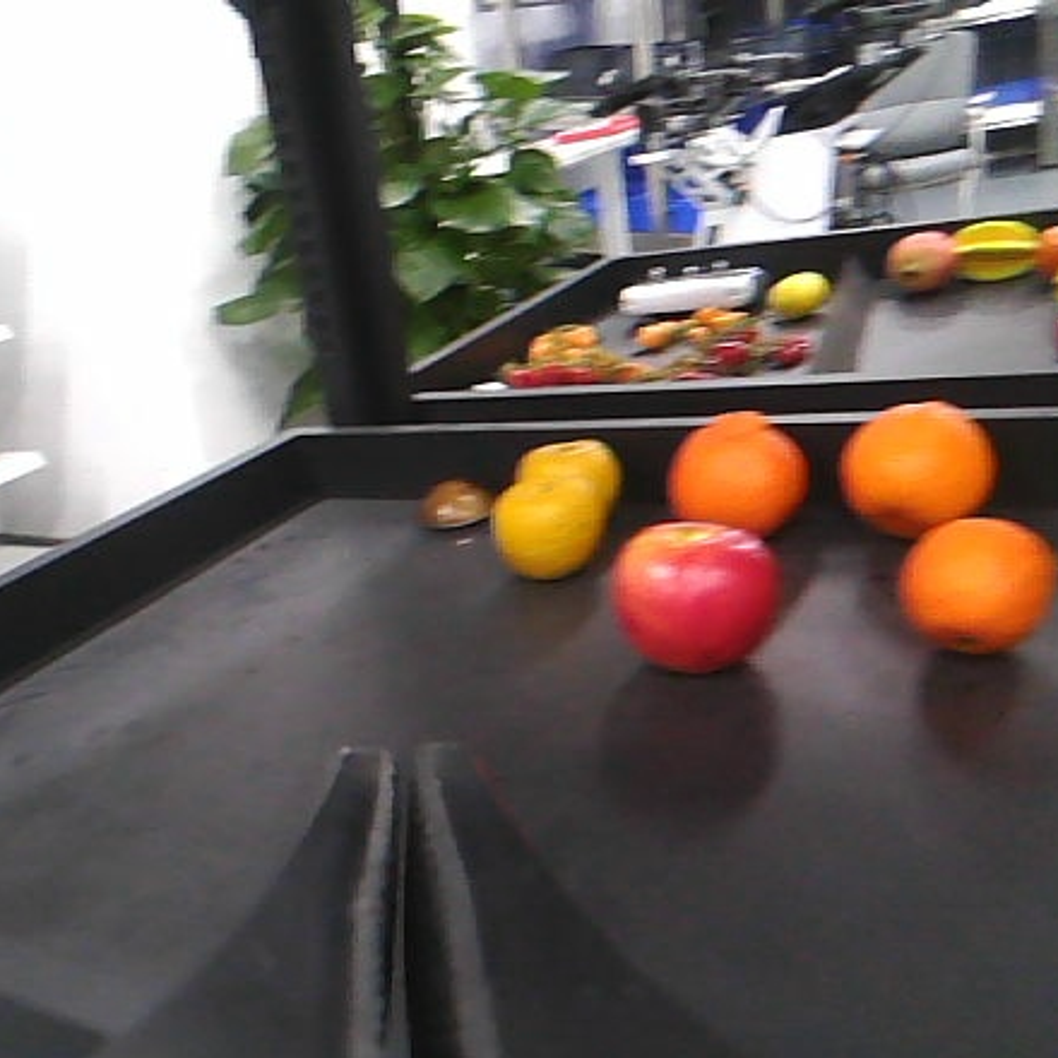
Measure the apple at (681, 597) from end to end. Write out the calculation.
True size ≈ 9.8 cm
Edge pixels: (611, 597), (780, 597)
Size in the image = 780 - 611 = 169 px
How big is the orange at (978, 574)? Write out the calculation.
True size ≈ 7.6 cm
Edge pixels: (978, 518), (978, 652)
Size in the image = 652 - 518 = 134 px
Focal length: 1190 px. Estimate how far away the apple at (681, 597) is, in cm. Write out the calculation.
Depth = focal length · true size / size in the image = 1190 · 9.8 / 169 = 69.0 cm
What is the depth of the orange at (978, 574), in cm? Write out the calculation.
Depth = focal length · true size / size in the image = 1190 · 7.6 / 134 = 67.5 cm
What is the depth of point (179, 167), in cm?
269.0
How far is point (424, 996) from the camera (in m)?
0.101
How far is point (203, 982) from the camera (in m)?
0.077
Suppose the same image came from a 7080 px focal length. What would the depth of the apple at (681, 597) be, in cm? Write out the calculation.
Depth = focal length · true size / size in the image = 7080 · 9.8 / 169 = 410.6 cm
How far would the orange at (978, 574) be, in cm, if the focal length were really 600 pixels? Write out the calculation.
Depth = focal length · true size / size in the image = 600 · 7.6 / 134 = 34.0 cm
